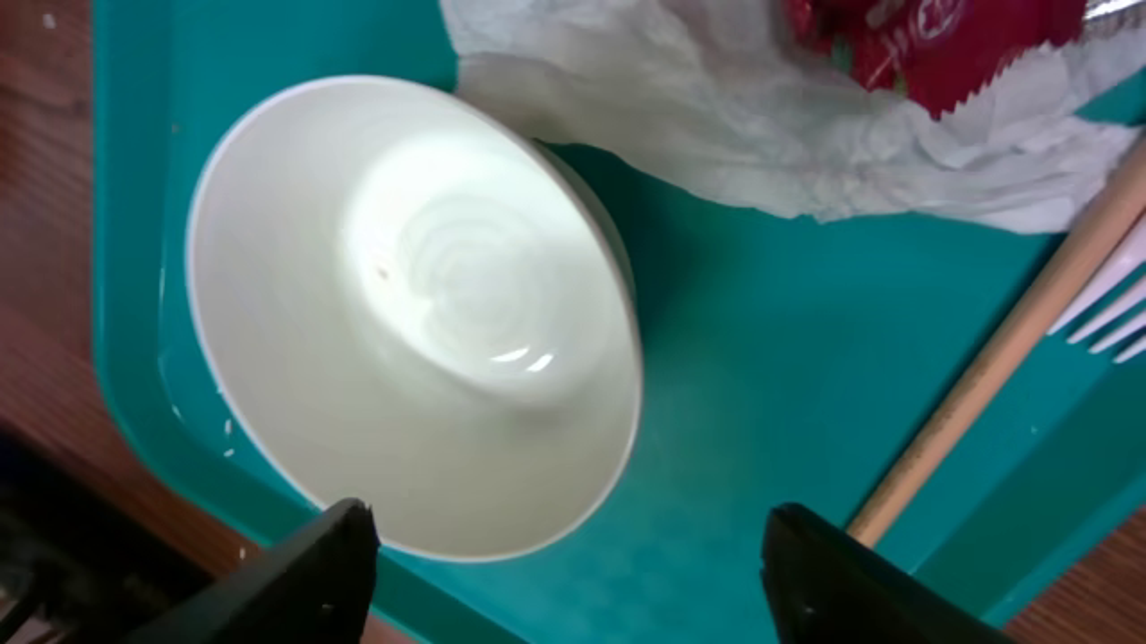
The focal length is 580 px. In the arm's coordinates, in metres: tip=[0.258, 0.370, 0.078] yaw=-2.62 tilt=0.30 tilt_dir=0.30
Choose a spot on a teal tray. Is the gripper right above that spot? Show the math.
Teal tray: at (817, 324)
Going straight down, the gripper lands at: (651, 346)
Error right in the picture: about 0.043 m
Error up in the picture: about 0.012 m
Picture right, in the arm's axes = (cos(yaw), sin(yaw)) = (cos(-2.62), sin(-2.62)) = (-0.867, -0.498)
Picture up, in the arm's axes = (-sin(yaw), cos(yaw)) = (0.498, -0.867)
Move = error right * picture right + error up * picture up = 0.043 * (-0.867, -0.498) + 0.012 * (0.498, -0.867) = (-0.031, -0.032) m
New position = tip + move = (0.258, 0.370) + (-0.031, -0.032) = (0.227, 0.338) m
Length of the move = sqrt((-0.031)^2 + (-0.032)^2) = 0.045 m
Lined up (within 0.02 m)? 0.045 >= 0.02, so no
